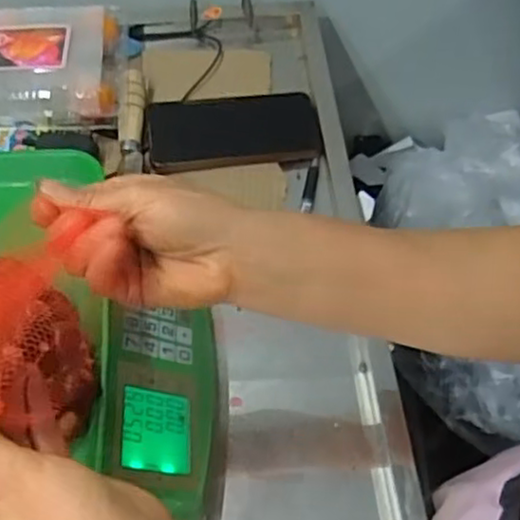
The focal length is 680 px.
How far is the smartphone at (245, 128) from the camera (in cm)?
66.2
